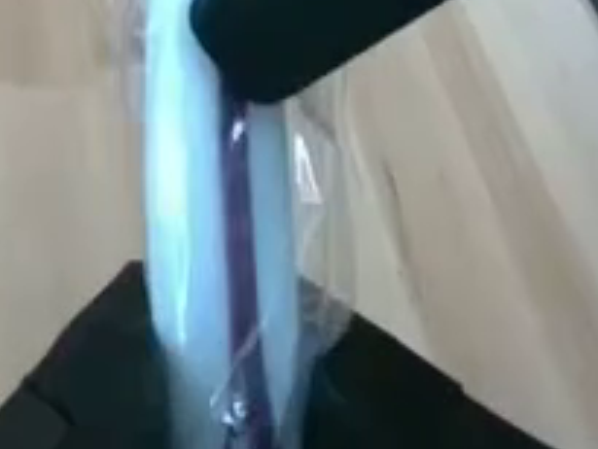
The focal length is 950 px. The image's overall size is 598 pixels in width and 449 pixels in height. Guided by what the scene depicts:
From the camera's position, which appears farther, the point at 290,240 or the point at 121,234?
the point at 121,234

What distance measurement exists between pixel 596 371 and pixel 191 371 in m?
0.256

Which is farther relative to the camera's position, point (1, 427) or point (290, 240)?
point (290, 240)

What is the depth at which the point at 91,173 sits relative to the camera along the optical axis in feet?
0.928

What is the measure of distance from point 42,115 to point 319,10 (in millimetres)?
218

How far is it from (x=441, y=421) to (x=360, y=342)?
1.6 cm

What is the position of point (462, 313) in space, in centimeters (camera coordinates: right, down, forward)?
(4.8, 2.7, 31.1)

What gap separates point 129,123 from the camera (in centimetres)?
29.9

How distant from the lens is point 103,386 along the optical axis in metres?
0.075

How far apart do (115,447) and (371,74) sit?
30.3cm

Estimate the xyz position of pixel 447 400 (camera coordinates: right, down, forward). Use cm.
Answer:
(1.1, 1.3, 7.8)

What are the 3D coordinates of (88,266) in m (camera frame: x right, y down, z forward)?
(-0.060, 0.012, 0.265)

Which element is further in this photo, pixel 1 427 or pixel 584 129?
pixel 584 129

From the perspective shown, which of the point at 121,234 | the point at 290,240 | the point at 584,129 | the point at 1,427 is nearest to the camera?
the point at 1,427

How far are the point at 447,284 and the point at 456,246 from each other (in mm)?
17

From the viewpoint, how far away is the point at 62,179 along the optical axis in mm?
278

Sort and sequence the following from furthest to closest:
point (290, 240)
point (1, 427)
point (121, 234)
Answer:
1. point (121, 234)
2. point (290, 240)
3. point (1, 427)

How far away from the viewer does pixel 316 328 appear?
89mm

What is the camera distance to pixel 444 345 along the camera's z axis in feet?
0.987

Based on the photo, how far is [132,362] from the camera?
0.261 feet

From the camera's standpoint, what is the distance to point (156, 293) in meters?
0.087

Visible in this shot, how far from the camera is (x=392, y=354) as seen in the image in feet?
0.283
